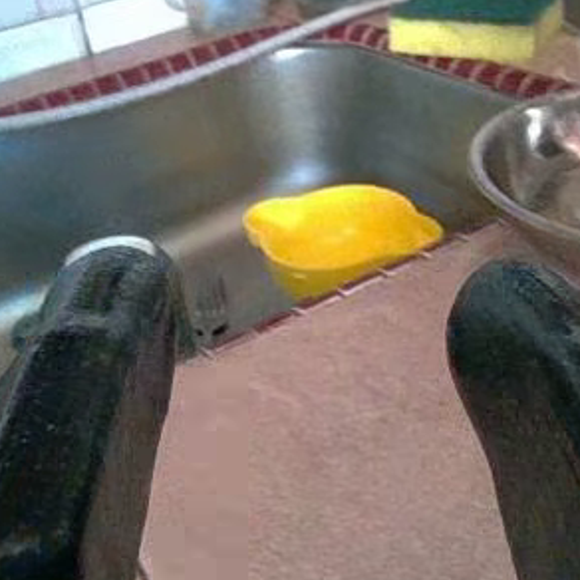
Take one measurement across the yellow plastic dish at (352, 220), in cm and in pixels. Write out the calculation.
Actual size ~ 10.5 cm
Edge pixels: (269, 258), (405, 197)
Size in pixels = sqrt((405 - 269)**2 + (258 - 197)**2) = 149 px
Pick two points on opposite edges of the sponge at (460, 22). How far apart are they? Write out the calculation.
Actual size ~ 10.8 cm
Edge pixels: (390, 19), (560, 27)
Size in pixels = sqrt((560 - 390)**2 + (27 - 19)**2) = 170 px
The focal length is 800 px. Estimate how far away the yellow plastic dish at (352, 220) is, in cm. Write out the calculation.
Distance = focal length * actual size / size in pixels = 800 * 10.5 / 149 = 56.4 cm
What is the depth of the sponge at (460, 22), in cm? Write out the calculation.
Distance = focal length * actual size / size in pixels = 800 * 10.8 / 170 = 50.8 cm
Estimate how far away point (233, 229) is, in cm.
63.9
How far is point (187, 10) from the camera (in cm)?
63.3
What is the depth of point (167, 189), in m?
0.613
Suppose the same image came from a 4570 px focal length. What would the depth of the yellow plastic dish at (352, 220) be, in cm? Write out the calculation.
Distance = focal length * actual size / size in pixels = 4570 * 10.5 / 149 = 322.0 cm
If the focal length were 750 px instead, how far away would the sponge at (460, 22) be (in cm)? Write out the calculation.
Distance = focal length * actual size / size in pixels = 750 * 10.8 / 170 = 47.6 cm
